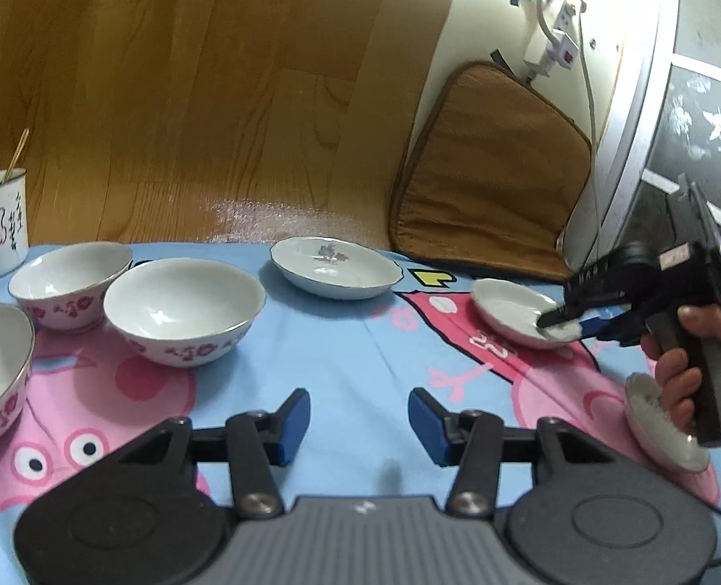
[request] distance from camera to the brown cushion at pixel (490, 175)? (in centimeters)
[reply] 47.6
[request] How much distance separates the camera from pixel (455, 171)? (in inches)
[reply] 18.0
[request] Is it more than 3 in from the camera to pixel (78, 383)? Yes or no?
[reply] Yes
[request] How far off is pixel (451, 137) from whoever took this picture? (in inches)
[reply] 16.9
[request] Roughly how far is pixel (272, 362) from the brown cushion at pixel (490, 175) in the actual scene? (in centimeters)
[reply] 42.0
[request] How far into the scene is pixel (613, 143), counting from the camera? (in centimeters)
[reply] 52.2
